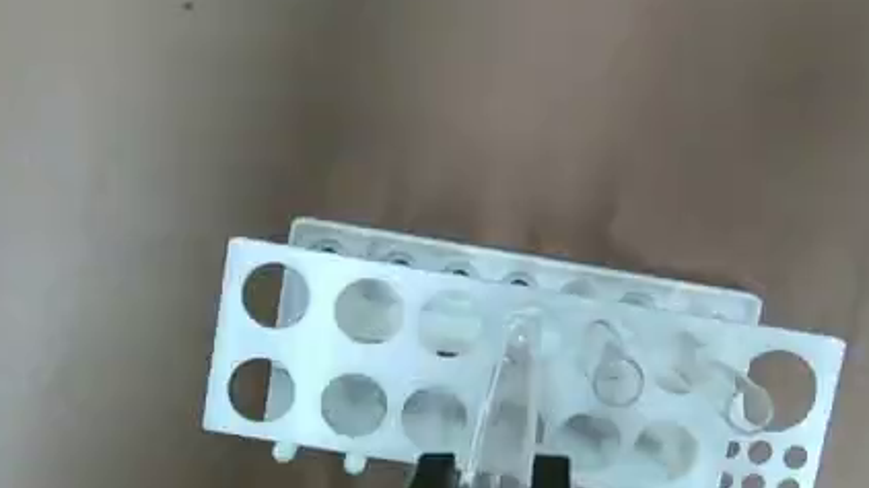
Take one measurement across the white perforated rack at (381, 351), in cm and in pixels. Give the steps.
True size ≈ 21.9 cm
Edges: (219, 326), (824, 428)
Apparent size = √((824 − 219)² + (428 − 326)²) = 614 px
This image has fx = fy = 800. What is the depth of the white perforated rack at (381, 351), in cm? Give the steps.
Depth = focal length × true size ÷ apparent size = 800 × 21.9 ÷ 614 = 28.5 cm
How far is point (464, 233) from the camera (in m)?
0.370
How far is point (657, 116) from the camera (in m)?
0.370
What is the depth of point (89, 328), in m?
0.364
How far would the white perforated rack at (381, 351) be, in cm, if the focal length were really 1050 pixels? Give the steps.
Depth = focal length × true size ÷ apparent size = 1050 × 21.9 ÷ 614 = 37.5 cm
